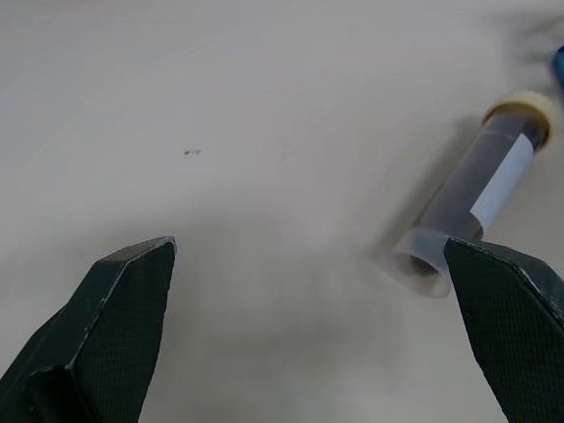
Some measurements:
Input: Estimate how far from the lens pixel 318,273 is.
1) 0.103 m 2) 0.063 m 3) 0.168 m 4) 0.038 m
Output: 3
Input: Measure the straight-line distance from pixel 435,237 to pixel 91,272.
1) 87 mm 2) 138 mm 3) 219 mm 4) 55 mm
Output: 2
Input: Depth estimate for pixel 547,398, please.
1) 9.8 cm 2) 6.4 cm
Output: 2
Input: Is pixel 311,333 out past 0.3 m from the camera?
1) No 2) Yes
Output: 1
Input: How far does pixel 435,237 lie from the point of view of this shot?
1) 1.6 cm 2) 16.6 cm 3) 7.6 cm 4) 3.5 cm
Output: 2
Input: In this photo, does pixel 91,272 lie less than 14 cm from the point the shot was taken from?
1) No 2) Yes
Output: 2
